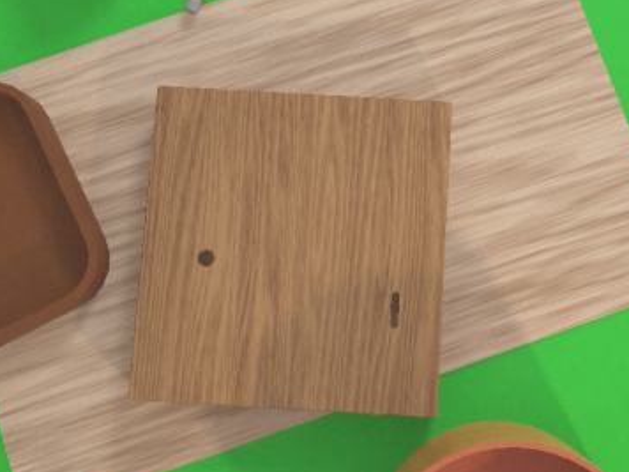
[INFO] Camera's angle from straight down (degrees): 7°
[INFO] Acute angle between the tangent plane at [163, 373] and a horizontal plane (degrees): 0°
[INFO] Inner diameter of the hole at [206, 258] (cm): 0.9 cm
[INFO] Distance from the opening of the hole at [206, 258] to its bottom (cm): 0.8 cm
